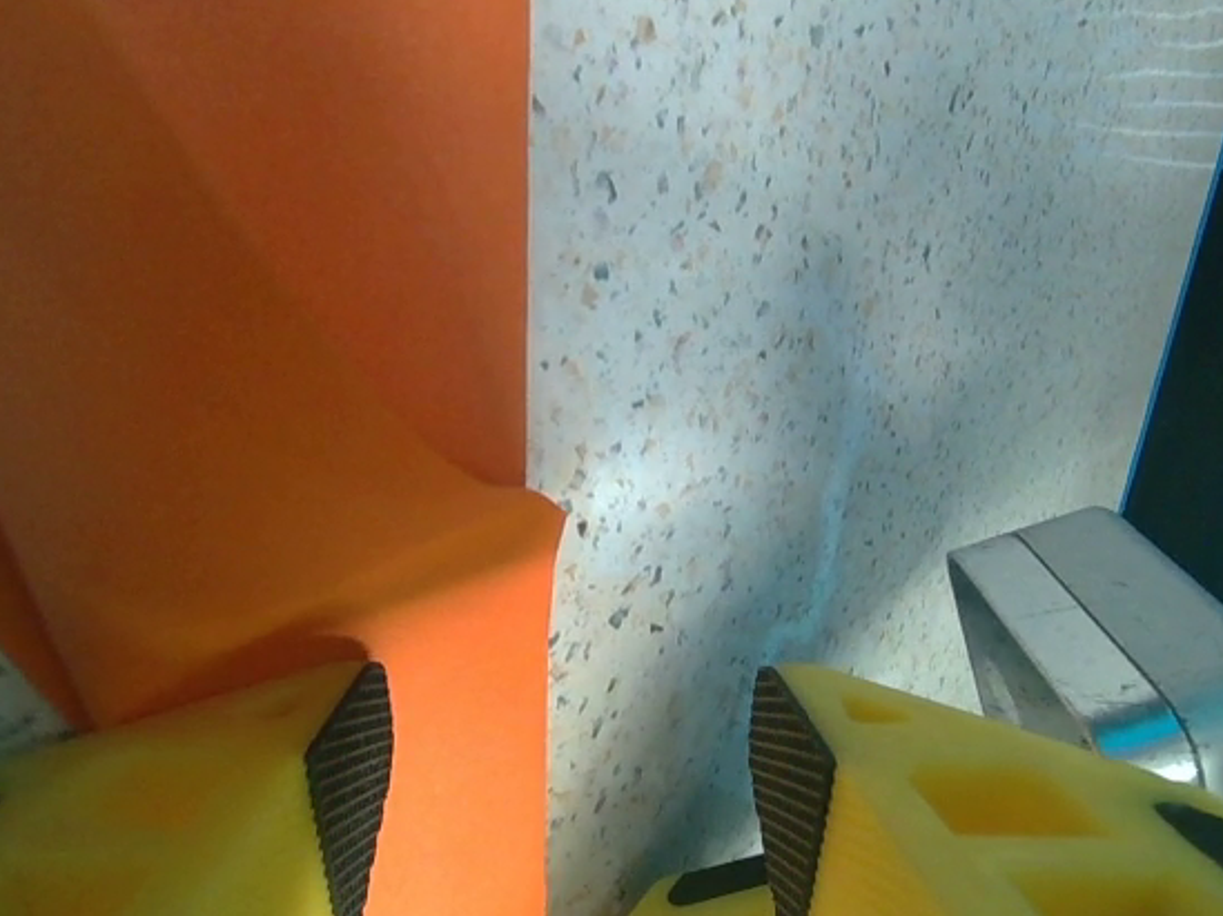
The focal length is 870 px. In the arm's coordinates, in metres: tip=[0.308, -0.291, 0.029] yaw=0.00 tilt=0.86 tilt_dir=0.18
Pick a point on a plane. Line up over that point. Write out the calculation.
Plane: at (226, 297)
Where the gripper would land: (461, 639)
Offset right in the image ≈ -0.023 m
Offset up in the image ≈ 0.045 m
Image right, in the arm's axes = (cos(yaw), sin(yaw)) = (cos(0.00), sin(0.00)) = (1.000, 0.000)
Image up, in the arm's axes = (-sin(yaw), cos(yaw)) = (0.000, 1.000)
Move = offset right × image right + offset up × image up = -0.023 × (1.000, 0.000) + 0.045 × (0.000, 1.000) = (-0.023, 0.045) m
Target = tip + move = (0.308, -0.291) + (-0.023, 0.045) = (0.285, -0.246) m
Distance to move = √((-0.023)² + 0.045²) = 0.051 m
Already lined up (within 0.02 m)? 0.051 ≥ 0.02, so no
